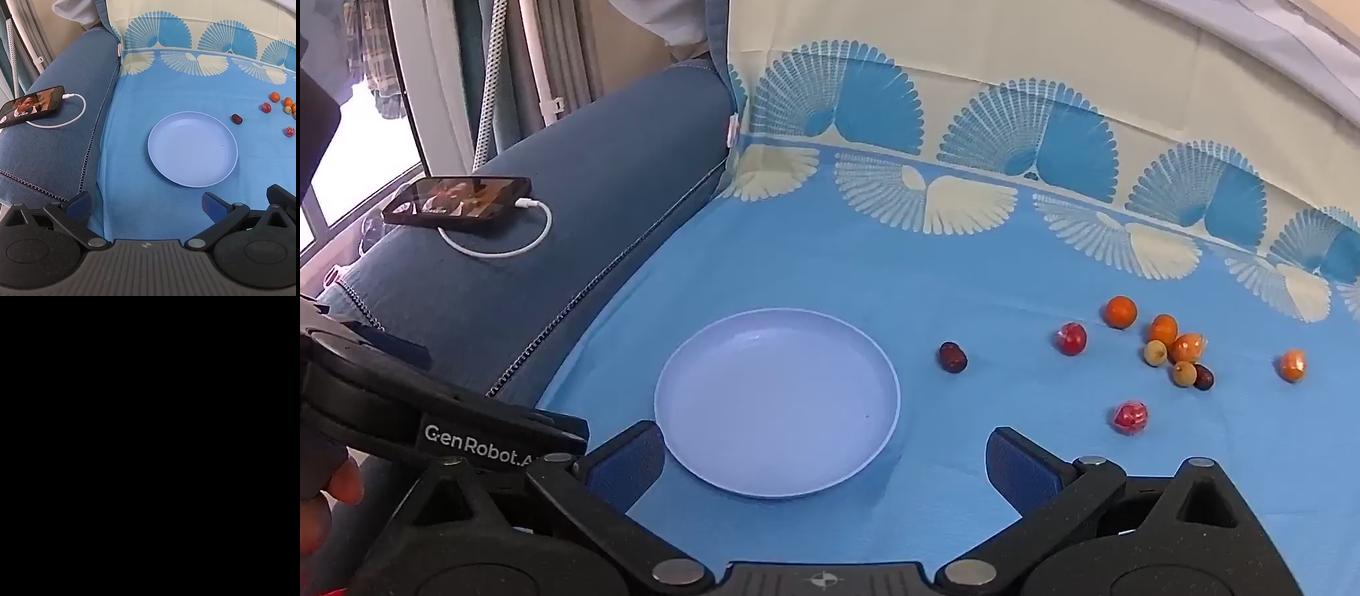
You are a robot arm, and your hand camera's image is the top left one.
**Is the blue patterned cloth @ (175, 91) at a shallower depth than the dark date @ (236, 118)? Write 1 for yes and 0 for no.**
0

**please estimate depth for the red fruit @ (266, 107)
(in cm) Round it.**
About 40cm from the camera.

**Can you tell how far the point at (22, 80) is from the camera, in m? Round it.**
0.59m.

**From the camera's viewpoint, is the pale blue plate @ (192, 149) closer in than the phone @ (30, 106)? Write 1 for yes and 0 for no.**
0

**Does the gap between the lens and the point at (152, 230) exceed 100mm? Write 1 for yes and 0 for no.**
1

